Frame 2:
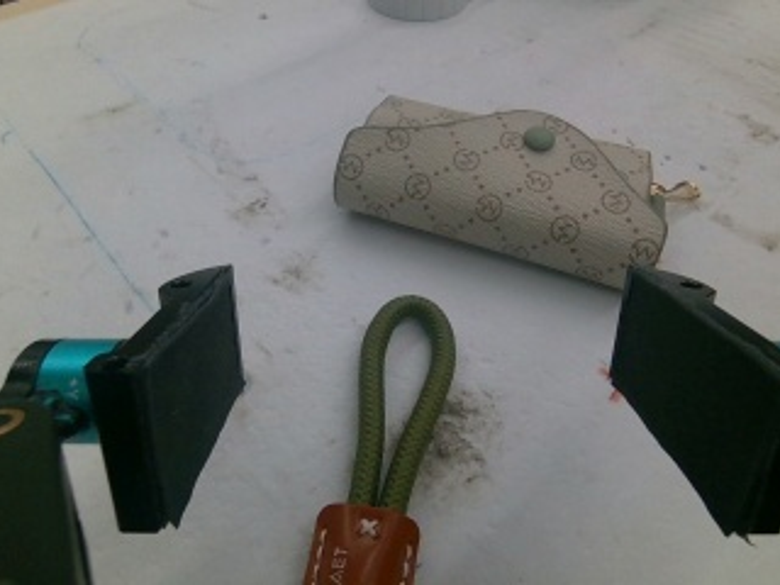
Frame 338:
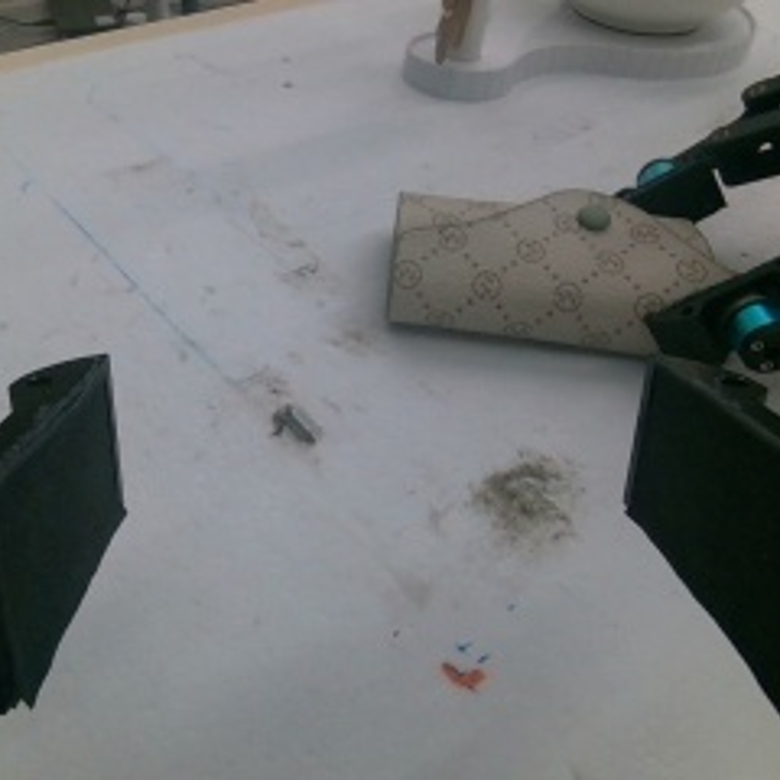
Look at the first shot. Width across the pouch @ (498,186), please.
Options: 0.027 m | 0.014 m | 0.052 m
0.052 m
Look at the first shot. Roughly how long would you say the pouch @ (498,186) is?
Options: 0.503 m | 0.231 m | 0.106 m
0.106 m
